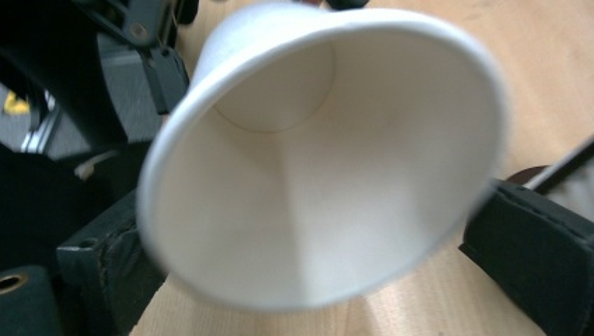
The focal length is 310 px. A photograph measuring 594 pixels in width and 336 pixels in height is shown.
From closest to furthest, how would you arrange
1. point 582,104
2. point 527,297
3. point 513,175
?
point 527,297 → point 513,175 → point 582,104

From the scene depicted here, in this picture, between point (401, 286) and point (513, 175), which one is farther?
point (513, 175)

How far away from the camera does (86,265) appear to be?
2.10 inches

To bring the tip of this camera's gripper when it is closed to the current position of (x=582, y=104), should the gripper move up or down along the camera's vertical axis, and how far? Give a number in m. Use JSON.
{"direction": "up", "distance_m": 0.056}

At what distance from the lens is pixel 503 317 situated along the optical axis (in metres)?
0.165

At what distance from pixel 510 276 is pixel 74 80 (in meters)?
0.464

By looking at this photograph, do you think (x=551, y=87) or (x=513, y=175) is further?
(x=551, y=87)

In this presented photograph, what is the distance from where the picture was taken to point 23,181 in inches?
9.74

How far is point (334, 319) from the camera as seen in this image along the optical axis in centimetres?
16.9

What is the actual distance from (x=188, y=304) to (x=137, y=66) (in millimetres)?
1254

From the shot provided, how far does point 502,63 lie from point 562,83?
47 millimetres

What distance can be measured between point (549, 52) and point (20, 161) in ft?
1.538

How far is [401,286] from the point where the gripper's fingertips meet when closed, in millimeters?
103

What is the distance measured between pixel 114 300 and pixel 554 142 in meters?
0.280

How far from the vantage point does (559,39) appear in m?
0.277

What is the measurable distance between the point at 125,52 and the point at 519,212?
1.470m

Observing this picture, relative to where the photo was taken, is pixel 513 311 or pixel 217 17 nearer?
pixel 513 311

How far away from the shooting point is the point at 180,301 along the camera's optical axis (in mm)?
178

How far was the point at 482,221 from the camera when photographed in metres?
0.075

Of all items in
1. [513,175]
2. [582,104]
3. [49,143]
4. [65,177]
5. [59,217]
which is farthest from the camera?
[49,143]

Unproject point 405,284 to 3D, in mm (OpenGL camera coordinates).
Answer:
(64, -68, -177)

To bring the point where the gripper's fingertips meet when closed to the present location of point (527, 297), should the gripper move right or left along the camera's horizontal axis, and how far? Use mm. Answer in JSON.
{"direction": "right", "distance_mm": 43}

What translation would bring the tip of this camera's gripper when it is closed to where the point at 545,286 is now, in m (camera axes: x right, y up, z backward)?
(0.043, -0.018, 0.050)

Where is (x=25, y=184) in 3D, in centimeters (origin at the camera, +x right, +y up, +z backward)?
(-22.3, -1.4, -24.9)

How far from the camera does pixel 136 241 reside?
0.064 m

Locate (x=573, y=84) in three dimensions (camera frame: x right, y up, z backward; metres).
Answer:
(0.227, 0.068, -0.248)

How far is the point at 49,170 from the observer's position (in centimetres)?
27.9
